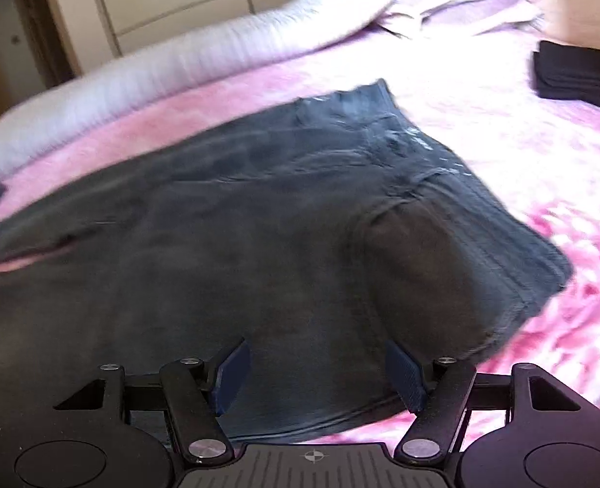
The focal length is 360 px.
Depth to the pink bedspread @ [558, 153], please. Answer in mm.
282

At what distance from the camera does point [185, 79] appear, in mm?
782

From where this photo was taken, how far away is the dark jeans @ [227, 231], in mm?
263

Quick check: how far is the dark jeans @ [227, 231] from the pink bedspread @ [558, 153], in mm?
323

